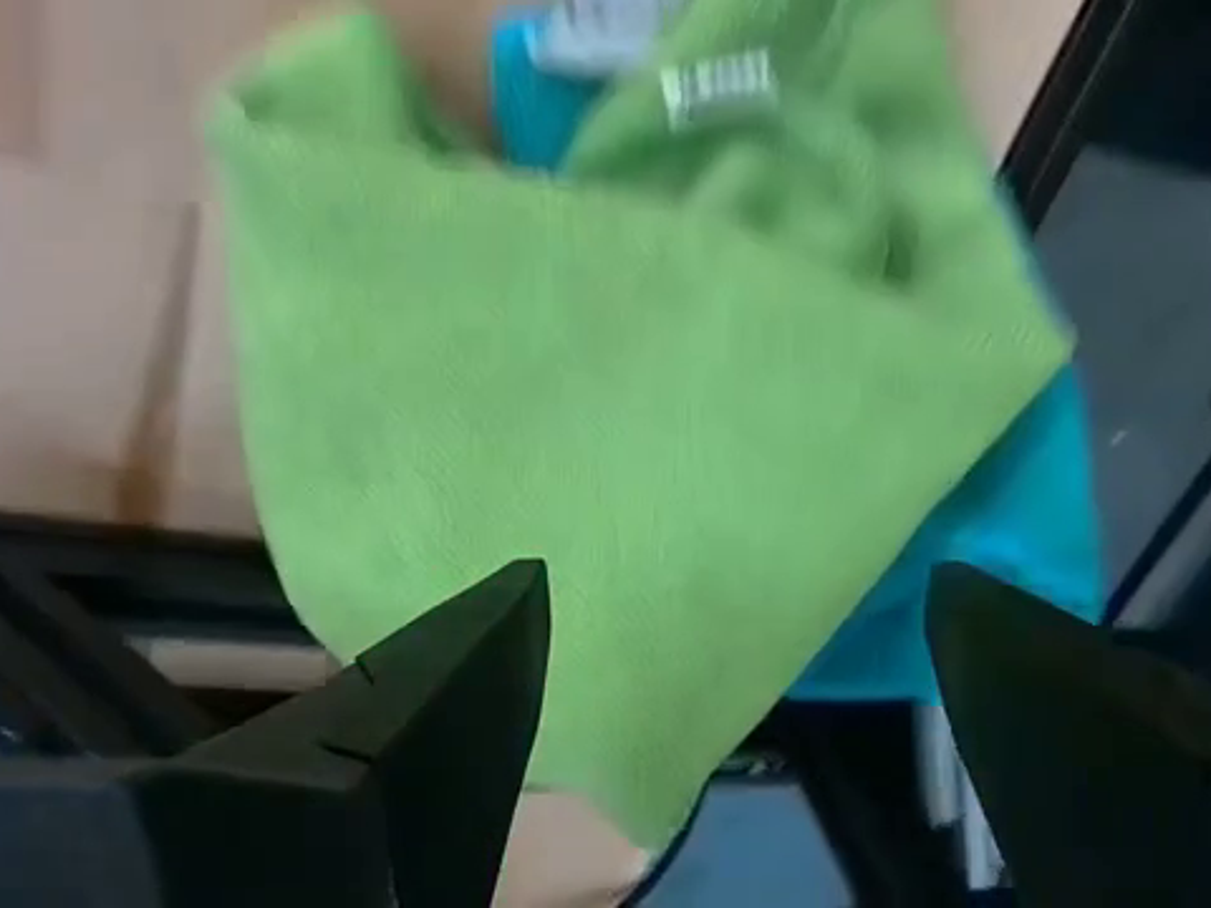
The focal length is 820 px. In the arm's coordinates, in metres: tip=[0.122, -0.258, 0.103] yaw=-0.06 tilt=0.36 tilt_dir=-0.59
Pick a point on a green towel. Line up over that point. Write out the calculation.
Green towel: pixel (654, 369)
Spot straight below the gripper: (651, 443)
Gap right in the image: about 0.003 m
Gap up in the image: about 0.012 m
Image right, in the arm's axes = (cos(yaw), sin(yaw)) = (cos(-0.06), sin(-0.06)) = (0.998, -0.060)
Image up, in the arm's axes = (-sin(yaw), cos(yaw)) = (0.060, 0.998)
Move = gap right * image right + gap up * image up = 0.003 * (0.998, -0.060) + 0.012 * (0.060, 0.998) = (0.004, 0.012) m
Goal = tip + move = (0.122, -0.258) + (0.004, 0.012) = (0.126, -0.246) m
Distance to move = sqrt(0.004^2 + 0.012^2) = 0.013 m
Lined up already (within 0.02 m)? 0.013 < 0.02, so yes
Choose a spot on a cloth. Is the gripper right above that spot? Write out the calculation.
Cloth: pixel (1012, 525)
Spot straight below the gripper: (651, 443)
Gap right in the image: about 0.090 m
Gap up in the image: about -0.040 m
Image right, in the arm's axes = (cos(yaw), sin(yaw)) = (cos(-0.06), sin(-0.06)) = (0.998, -0.060)
Image up, in the arm's axes = (-sin(yaw), cos(yaw)) = (0.060, 0.998)
Move = gap right * image right + gap up * image up = 0.090 * (0.998, -0.060) + (-0.040) * (0.060, 0.998) = (0.087, -0.045) m
Goal = tip + move = (0.122, -0.258) + (0.087, -0.045) = (0.209, -0.303) m
Distance to move = sqrt(0.087^2 + (-0.045)^2) = 0.098 m
Lined up (within 0.02 m)? 0.098 >= 0.02, so no
